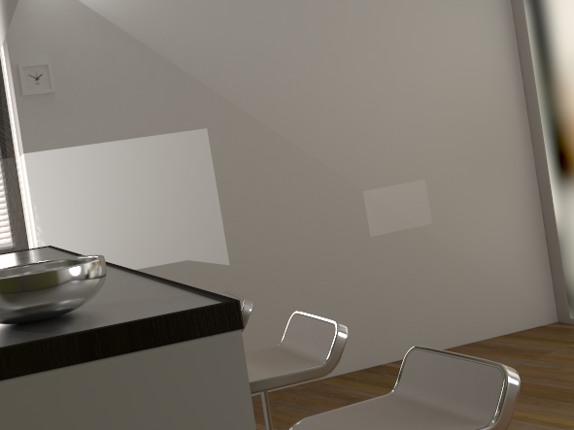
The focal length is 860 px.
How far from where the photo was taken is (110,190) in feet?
16.3

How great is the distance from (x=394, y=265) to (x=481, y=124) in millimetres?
1155

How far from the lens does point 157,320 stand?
1.54 meters

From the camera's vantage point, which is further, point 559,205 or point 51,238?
point 559,205

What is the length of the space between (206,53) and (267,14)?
484 mm

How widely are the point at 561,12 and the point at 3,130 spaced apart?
11.7 feet

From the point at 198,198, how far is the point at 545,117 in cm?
244

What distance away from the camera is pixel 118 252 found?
16.3 feet

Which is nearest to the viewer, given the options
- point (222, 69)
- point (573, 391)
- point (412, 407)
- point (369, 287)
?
point (412, 407)

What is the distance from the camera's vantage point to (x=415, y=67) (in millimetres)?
5722

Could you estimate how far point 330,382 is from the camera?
5.35 metres

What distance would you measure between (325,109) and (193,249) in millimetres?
1239

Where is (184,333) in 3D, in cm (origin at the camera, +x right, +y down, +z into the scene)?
(-19, 21, 156)

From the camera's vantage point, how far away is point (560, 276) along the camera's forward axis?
19.8ft

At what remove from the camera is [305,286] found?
5421 mm

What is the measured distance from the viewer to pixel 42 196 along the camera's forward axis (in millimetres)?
4811

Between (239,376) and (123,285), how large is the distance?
2.06 feet

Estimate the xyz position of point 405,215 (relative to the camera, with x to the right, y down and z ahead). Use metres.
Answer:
(0.77, 0.00, 5.69)

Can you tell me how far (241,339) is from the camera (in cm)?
161

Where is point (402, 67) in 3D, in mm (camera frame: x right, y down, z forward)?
(760, -974, 5687)

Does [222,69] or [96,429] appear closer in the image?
[96,429]

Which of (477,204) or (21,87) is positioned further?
(477,204)

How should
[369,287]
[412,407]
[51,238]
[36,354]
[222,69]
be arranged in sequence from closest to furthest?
1. [36,354]
2. [412,407]
3. [51,238]
4. [222,69]
5. [369,287]
